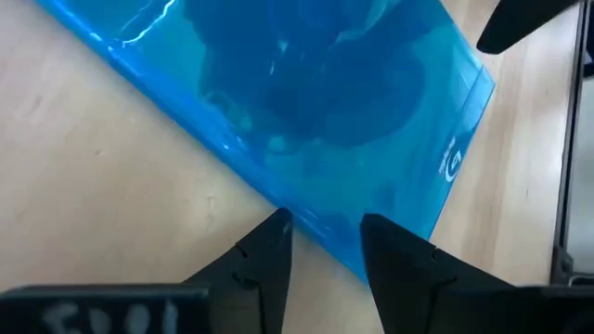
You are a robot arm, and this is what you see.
Operator: After going 1 cm forward, am I still short of the blue jewel case located at (316, 102)?
Robot: yes
Operator: Shift the hand to face the blue jewel case located at (316, 102): how much over and up or down? Report lengths in centimetres. A rough figure will do.
Robot: 0 cm left, 4 cm up
